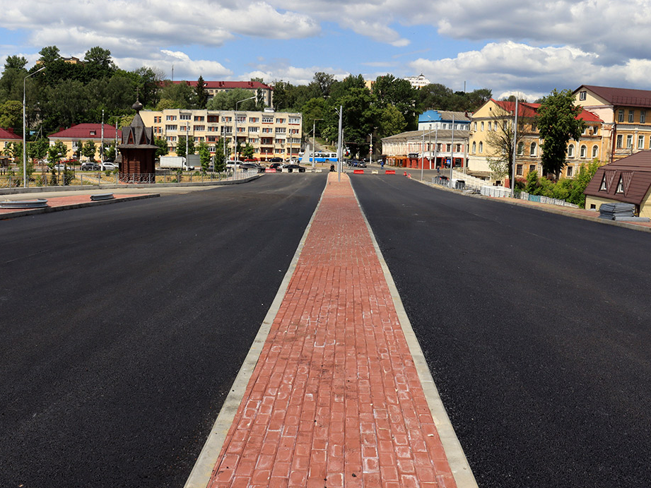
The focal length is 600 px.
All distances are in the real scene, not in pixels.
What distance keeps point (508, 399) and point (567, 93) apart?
244 feet

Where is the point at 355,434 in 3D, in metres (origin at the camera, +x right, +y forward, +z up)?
(0.23, 4.59, -1.47)

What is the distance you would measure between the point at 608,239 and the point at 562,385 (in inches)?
563

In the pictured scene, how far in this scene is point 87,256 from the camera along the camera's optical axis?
42.1 ft

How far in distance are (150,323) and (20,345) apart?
1.64m

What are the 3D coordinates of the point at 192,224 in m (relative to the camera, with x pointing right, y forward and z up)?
(-4.43, 19.75, 0.66)

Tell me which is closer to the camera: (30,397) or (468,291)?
(30,397)

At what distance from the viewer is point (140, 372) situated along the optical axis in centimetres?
609

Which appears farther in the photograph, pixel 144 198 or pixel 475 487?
pixel 144 198

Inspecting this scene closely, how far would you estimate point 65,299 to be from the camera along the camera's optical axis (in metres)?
9.02

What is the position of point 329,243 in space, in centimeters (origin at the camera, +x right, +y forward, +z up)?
(9, 1530, 2)

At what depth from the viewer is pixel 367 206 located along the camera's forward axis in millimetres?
29680

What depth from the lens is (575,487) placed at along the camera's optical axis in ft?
13.7

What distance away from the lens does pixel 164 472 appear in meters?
4.17

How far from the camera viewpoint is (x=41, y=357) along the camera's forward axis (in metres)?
6.41

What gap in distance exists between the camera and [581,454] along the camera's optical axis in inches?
183

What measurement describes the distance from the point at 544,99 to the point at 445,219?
56.7 m

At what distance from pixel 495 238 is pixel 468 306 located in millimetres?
9289

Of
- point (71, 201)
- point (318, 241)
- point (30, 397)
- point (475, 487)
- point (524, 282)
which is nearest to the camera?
point (475, 487)

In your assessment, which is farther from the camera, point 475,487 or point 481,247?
point 481,247

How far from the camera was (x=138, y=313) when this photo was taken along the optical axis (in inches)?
329

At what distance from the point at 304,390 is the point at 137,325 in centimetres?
324

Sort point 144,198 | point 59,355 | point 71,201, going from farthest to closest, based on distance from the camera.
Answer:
point 144,198
point 71,201
point 59,355
